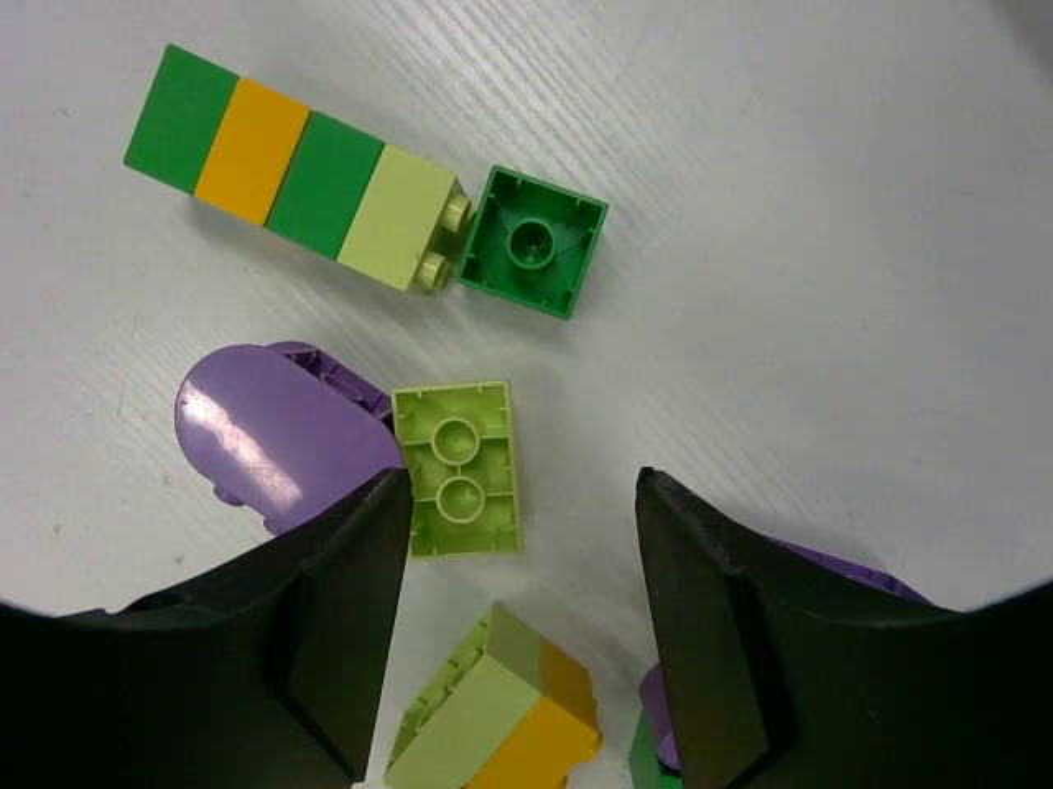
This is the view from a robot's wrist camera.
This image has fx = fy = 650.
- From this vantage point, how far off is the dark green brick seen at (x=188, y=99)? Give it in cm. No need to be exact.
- Approx. 16 cm.
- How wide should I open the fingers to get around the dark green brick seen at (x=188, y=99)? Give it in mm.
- Approx. 18 mm.
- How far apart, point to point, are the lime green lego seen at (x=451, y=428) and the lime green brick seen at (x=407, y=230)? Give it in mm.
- Approx. 52 mm.
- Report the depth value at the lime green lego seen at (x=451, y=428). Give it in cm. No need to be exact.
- Approx. 17 cm.
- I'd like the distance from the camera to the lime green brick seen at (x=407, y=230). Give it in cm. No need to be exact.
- Approx. 16 cm.
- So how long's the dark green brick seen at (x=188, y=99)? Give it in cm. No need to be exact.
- Approx. 3 cm.
